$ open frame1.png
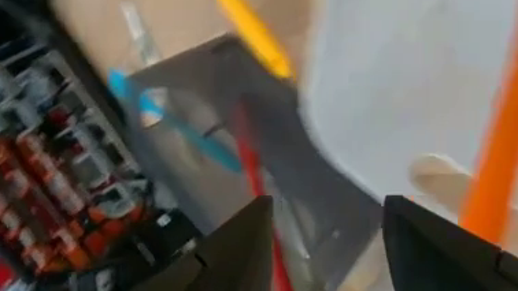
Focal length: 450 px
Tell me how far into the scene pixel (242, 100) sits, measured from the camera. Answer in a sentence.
It's 29.6 centimeters away.
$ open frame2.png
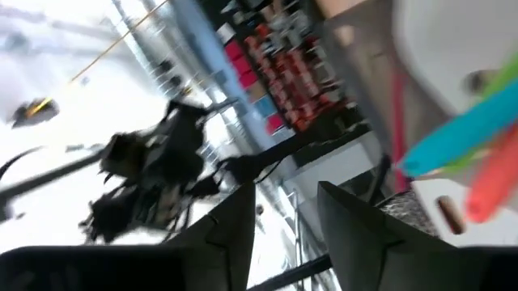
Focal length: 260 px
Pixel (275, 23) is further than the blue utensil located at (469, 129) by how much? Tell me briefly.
About 212.2 centimeters further away.
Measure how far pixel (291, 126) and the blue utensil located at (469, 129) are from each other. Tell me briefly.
Close to 245.4 centimeters.
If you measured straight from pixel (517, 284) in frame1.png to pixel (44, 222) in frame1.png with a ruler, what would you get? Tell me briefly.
244.9 centimeters
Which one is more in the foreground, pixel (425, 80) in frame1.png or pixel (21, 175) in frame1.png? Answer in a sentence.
Pixel (425, 80) in frame1.png is nearer.
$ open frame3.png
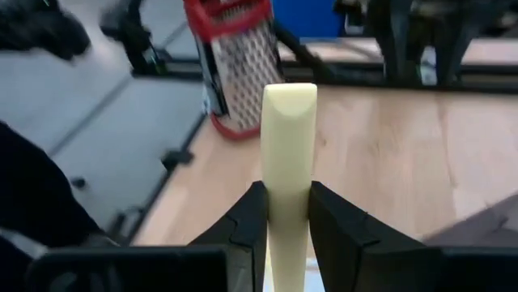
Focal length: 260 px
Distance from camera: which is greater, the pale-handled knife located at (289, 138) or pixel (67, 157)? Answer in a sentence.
I'd go with pixel (67, 157).
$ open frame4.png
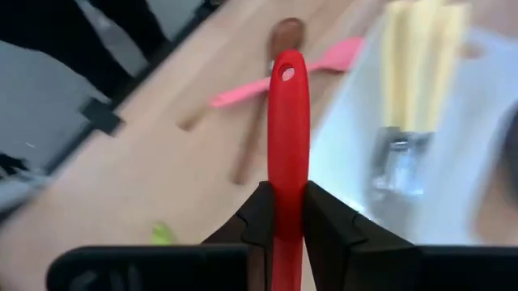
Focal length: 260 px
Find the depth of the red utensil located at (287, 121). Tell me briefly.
Estimated at 9.9 centimeters.
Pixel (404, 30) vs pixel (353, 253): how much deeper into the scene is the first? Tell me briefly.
16.2 centimeters, approximately.
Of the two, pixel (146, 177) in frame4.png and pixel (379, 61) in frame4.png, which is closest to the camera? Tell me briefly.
Closer: pixel (379, 61) in frame4.png
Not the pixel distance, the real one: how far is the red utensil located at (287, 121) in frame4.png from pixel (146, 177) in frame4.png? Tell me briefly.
Somewhere around 24.5 centimeters.
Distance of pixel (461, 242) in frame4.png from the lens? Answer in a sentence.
I'd say 25.2 centimeters.
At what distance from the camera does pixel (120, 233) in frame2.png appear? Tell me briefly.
32.9 centimeters or so.
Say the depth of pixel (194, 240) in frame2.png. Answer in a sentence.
I'd estimate 6.0 centimeters.
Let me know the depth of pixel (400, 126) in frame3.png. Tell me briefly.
44.6 centimeters from the camera.
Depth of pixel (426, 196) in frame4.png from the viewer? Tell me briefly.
Looks like 26.6 centimeters.
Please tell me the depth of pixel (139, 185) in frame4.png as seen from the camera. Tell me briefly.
Roughly 29.4 centimeters.
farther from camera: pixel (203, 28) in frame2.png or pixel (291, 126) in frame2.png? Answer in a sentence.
Pixel (203, 28) in frame2.png is deeper.
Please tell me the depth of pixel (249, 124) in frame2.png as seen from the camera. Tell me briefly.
Maybe 521.4 centimeters.
